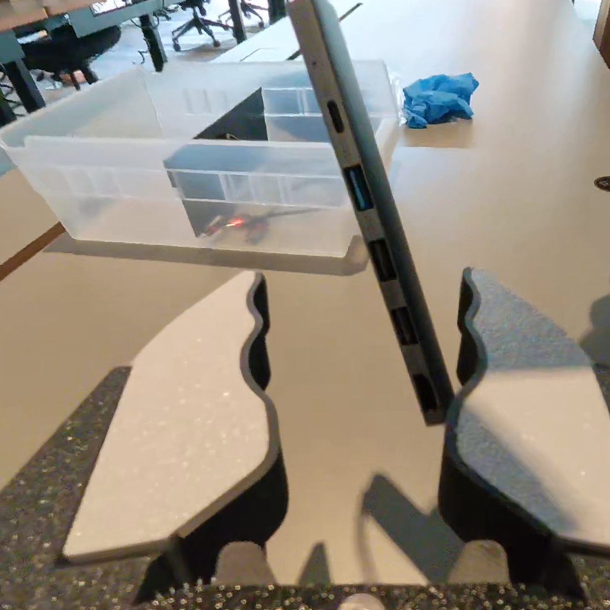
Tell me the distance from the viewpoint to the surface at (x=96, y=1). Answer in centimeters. around 214.5cm
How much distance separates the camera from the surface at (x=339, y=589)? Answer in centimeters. around 5.1cm
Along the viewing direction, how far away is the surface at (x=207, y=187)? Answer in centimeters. around 37.4cm
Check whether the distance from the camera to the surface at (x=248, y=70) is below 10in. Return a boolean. false
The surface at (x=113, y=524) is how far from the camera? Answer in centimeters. around 6.6cm
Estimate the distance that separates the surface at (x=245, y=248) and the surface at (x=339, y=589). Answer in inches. around 14.8in
